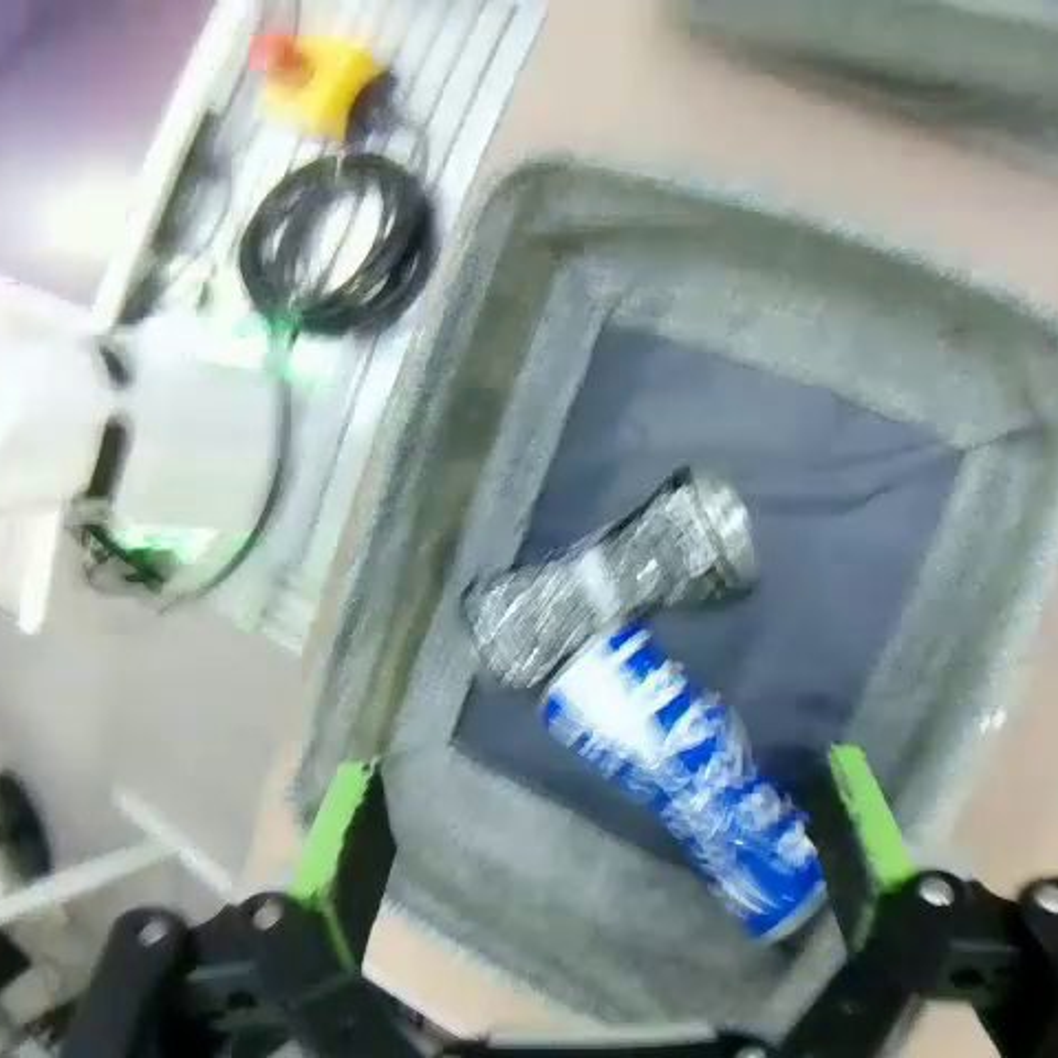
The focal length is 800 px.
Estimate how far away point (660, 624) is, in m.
0.330
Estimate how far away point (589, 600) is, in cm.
32.4
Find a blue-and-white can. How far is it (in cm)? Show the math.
Location: (624, 706)
Opposite edges: (661, 816), (743, 734)
Span in pixels = sqrt((743 - 661)^2 + (816 - 734)^2) = 116 px
Real span: about 4.8 cm
Distance = focal length * real span / span in pixels = 800 * 4.8 / 116 = 33.1 cm
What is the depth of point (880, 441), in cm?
29.5
